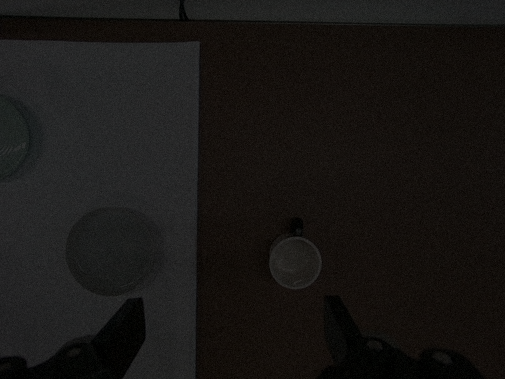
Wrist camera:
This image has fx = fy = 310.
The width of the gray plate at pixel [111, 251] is nineteen centimetres.
